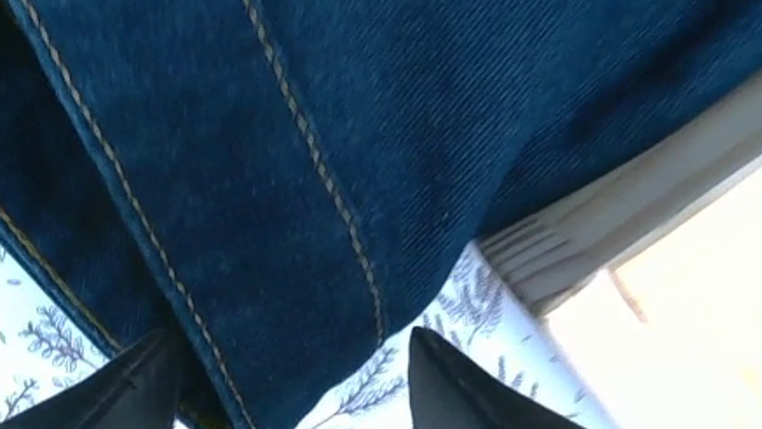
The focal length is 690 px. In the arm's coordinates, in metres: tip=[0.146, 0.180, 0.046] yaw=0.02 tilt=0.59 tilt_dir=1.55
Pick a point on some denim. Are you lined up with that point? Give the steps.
Denim: pixel (304, 159)
Going straight down, the gripper lands at: (292, 335)
Offset right in the picture ~ 0.003 m
Offset up in the picture ~ 0.040 m
Picture right, in the arm's axes = (cos(yaw), sin(yaw)) = (cos(0.02), sin(0.02)) = (1.000, 0.020)
Picture up, in the arm's axes = (-sin(yaw), cos(yaw)) = (-0.020, 1.000)
Move = offset right * picture right + offset up * picture up = 0.003 * (1.000, 0.020) + 0.040 * (-0.020, 1.000) = (0.002, 0.040) m
Goal = tip + move = (0.146, 0.180) + (0.002, 0.040) = (0.148, 0.220) m
Distance to move = sqrt(0.002**2 + 0.040**2) = 0.040 m
Lined up (within 0.02 m)? 0.040 >= 0.02, so no
